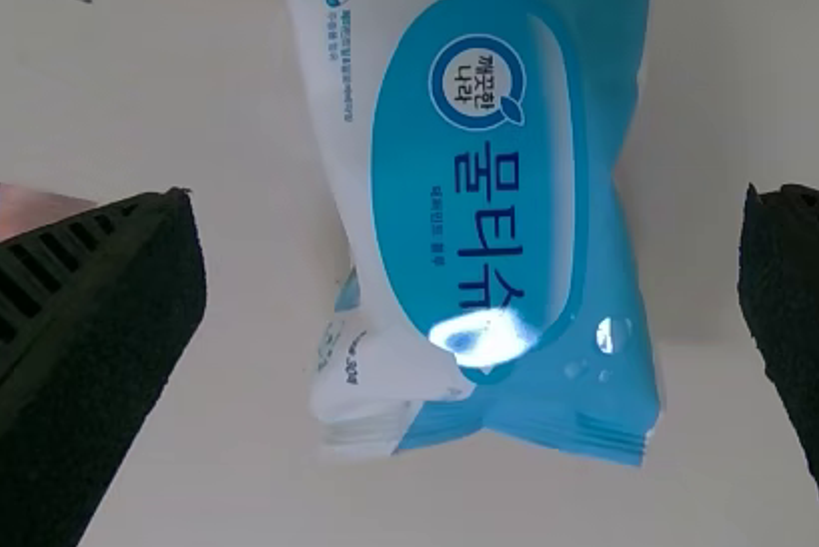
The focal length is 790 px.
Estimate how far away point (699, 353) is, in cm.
23.9
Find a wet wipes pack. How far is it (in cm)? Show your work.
Location: (467, 1)
Endpoints: (323, 160), (618, 156)
Span in the image = √((618 − 323)² + (160 − 156)²) = 295 px
Actual span ≈ 6.4 cm
Depth = focal length × actual span / span in the image = 790 × 6.4 / 295 = 17.1 cm
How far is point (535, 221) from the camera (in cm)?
16.4
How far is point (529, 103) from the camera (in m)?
0.163
